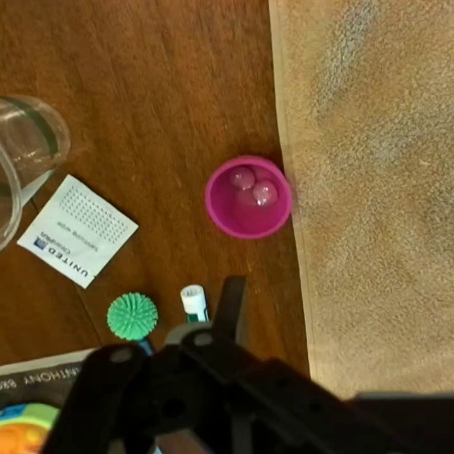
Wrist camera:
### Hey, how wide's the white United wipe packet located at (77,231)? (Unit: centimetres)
6.5cm

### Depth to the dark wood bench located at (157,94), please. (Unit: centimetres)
32.3cm

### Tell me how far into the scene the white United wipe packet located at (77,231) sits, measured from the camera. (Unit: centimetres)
36.9cm

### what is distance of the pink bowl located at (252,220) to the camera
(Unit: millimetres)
351mm

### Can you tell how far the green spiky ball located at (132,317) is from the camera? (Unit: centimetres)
37.8cm

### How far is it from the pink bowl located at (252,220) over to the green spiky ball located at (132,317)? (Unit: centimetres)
13.0cm

